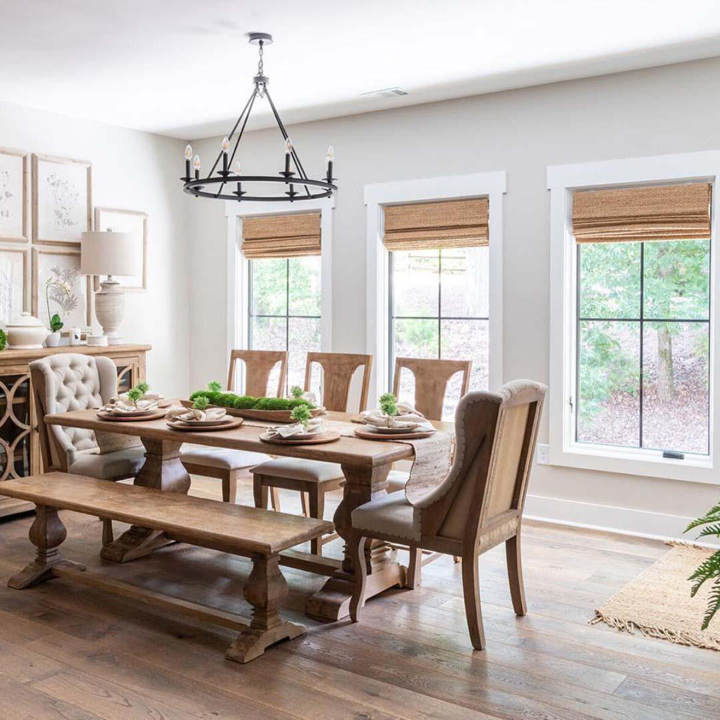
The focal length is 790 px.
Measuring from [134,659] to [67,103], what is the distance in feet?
11.9

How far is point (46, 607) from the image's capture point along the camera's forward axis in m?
3.25

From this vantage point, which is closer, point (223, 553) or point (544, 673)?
point (544, 673)

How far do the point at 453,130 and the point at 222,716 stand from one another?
3673 millimetres

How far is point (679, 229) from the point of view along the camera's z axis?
4.16 m

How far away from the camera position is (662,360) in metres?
4.34

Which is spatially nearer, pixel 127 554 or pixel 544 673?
pixel 544 673

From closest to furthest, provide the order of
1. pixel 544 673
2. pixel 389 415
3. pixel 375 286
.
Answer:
1. pixel 544 673
2. pixel 389 415
3. pixel 375 286

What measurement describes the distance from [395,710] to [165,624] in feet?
3.61

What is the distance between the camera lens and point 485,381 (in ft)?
16.1

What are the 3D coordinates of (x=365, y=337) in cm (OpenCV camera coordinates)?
(4, -16, 531)

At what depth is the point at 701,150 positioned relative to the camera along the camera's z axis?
4.07 meters

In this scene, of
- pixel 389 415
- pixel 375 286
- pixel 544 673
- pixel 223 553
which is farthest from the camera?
pixel 375 286

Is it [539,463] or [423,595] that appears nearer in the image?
[423,595]

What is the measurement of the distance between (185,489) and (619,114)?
3076 millimetres

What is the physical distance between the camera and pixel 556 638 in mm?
2969

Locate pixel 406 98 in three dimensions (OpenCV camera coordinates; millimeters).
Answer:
(285, -1607, 4836)

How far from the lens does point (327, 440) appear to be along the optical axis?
317 cm

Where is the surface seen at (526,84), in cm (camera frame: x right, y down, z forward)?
(96, -158, 452)

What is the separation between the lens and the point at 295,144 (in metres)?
5.61

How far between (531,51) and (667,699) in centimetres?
300

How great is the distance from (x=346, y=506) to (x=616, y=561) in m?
1.51

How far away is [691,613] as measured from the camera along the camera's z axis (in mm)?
3213
